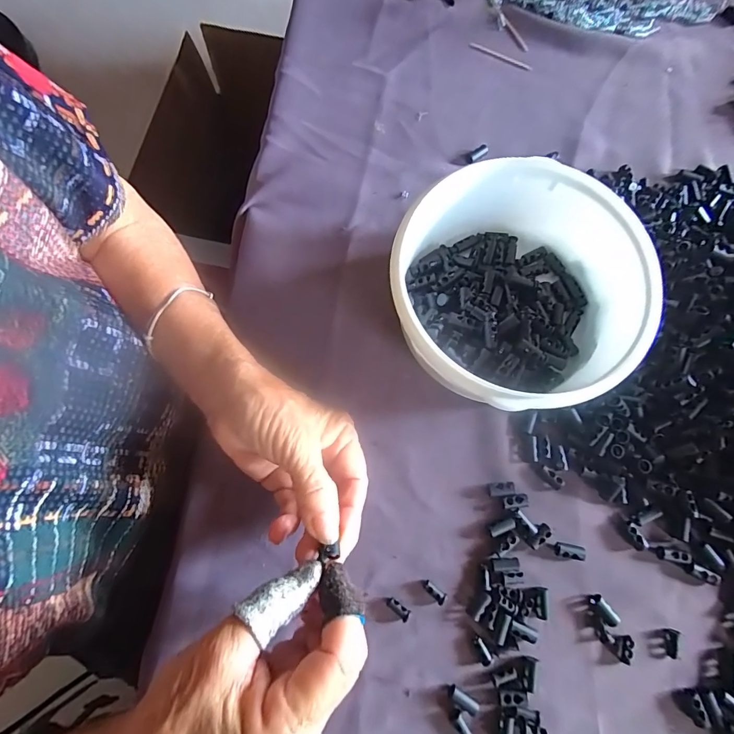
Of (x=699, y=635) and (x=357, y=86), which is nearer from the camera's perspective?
(x=699, y=635)

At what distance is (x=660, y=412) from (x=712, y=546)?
0.094 m

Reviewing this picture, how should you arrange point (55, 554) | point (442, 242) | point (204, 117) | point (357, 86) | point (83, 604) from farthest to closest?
point (204, 117) > point (357, 86) > point (442, 242) > point (83, 604) > point (55, 554)

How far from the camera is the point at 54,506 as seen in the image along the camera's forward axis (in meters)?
0.225

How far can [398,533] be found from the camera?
0.283m

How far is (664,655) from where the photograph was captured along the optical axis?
26.5cm

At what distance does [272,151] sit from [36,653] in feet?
1.376

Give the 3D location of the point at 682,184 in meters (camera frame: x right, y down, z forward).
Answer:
(0.266, -0.154, 0.343)

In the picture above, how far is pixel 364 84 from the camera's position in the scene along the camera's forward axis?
372mm

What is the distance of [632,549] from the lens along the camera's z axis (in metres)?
0.282

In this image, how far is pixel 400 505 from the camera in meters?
0.287

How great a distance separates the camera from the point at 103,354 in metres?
0.241

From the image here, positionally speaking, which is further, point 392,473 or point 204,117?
point 204,117

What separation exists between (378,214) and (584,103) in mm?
218

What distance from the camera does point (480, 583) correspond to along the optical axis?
0.274m

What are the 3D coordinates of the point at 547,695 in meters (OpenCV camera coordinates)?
(0.115, 0.208, 0.258)

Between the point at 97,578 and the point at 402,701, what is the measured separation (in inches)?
8.54

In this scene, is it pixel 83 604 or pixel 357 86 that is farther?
pixel 357 86

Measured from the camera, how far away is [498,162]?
26.6 centimetres

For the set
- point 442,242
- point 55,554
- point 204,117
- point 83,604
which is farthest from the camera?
point 204,117

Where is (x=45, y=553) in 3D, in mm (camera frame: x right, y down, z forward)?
(-172, 100, 218)

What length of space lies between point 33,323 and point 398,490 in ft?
0.771

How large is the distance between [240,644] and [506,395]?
0.602 feet
